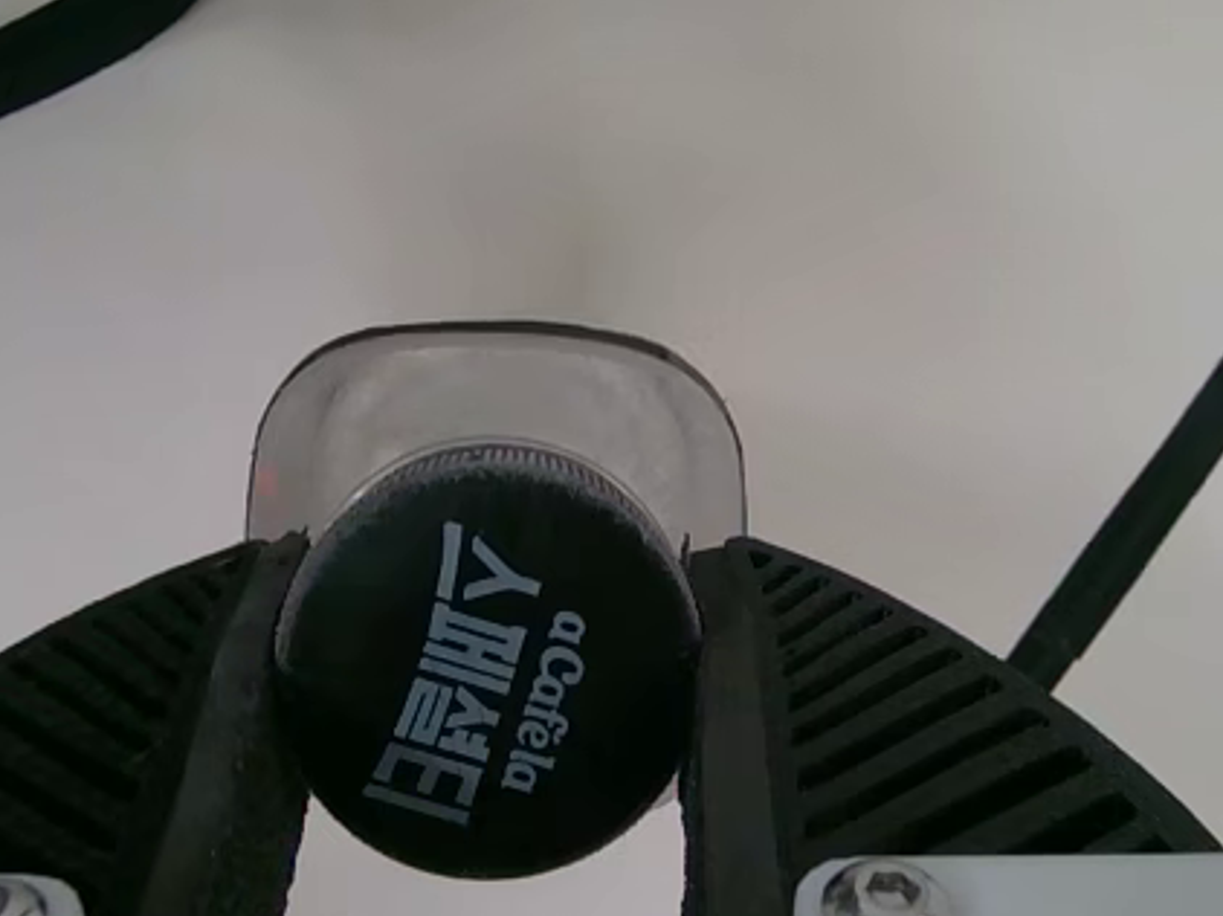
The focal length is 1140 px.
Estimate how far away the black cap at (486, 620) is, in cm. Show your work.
Real size: about 4.0 cm
Edges: (486, 444), (486, 876)
Size in the image = 876 - 444 = 432 px
Depth = focal length * real size / size in the image = 1140 * 4.0 / 432 = 10.6 cm
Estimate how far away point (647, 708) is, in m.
0.10
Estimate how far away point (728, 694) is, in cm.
9.3
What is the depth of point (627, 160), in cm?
34.6
